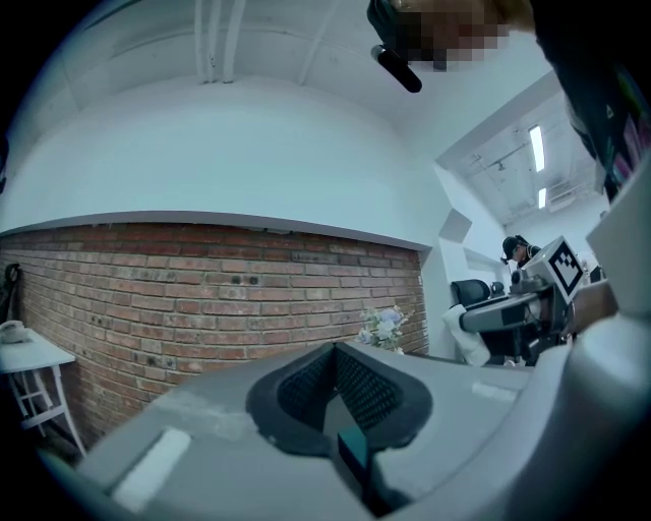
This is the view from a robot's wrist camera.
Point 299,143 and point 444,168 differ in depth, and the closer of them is point 299,143.
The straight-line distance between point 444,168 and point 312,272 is 1.34 metres.
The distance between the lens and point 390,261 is 0.88 metres.
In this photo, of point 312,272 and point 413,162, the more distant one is point 413,162.
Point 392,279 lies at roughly 0.85 metres from the camera.
